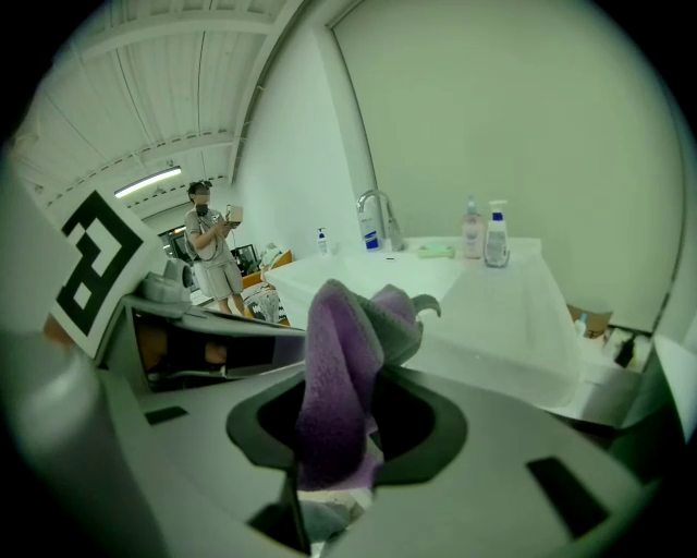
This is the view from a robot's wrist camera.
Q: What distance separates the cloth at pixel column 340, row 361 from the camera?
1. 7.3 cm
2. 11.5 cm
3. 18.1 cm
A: 1.
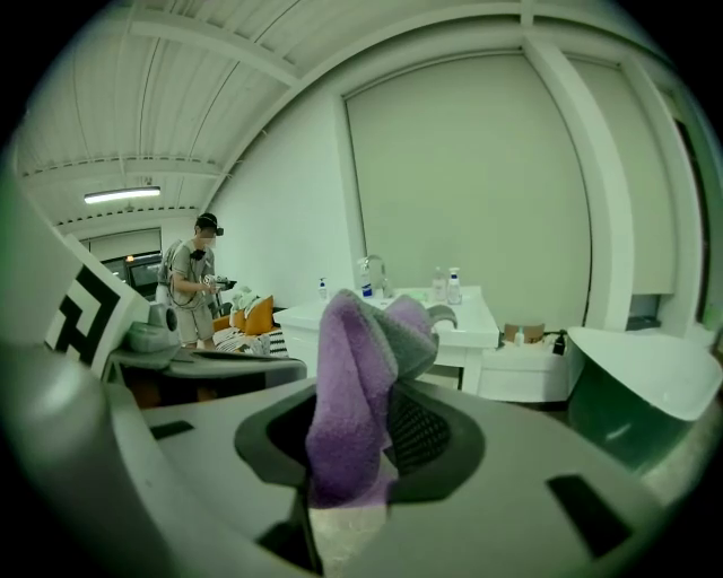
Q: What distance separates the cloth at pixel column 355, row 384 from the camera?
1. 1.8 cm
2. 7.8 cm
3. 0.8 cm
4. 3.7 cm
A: 2.
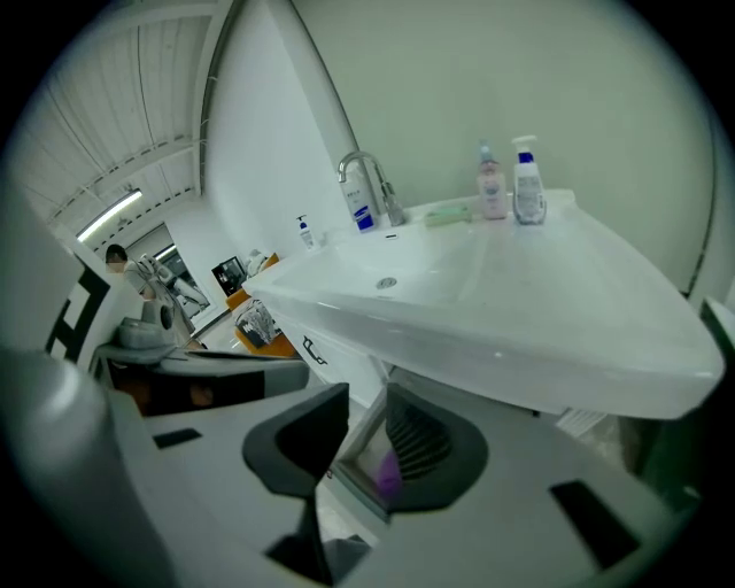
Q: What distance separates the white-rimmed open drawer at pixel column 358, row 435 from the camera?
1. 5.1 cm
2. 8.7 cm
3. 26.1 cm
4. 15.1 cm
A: 3.
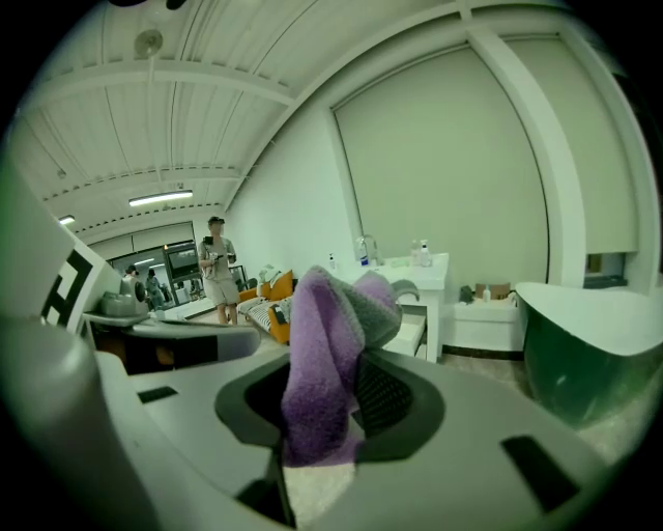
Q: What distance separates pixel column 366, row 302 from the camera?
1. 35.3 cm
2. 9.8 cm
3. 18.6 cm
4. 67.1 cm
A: 2.
